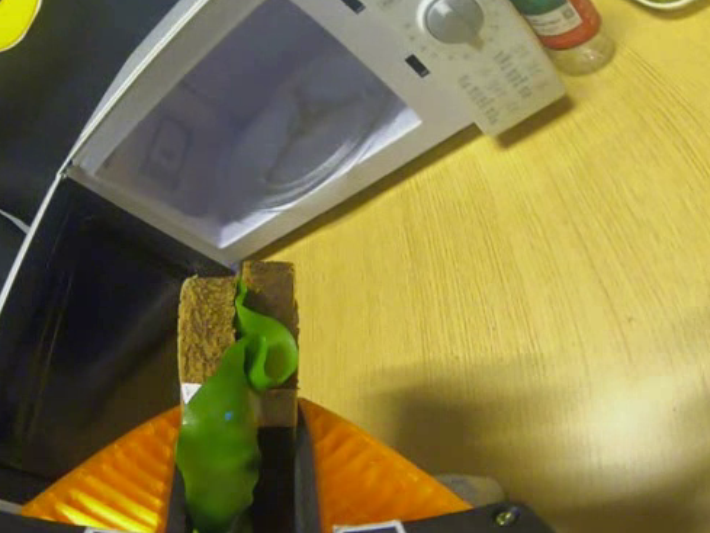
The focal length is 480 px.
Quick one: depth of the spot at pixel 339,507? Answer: That's 8.8 centimetres.
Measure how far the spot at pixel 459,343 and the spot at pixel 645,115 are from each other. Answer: Roughly 23.5 centimetres in a straight line.
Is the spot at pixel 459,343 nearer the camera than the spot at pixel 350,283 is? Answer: Yes.
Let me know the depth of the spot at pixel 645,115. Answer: It's 29.1 centimetres away.
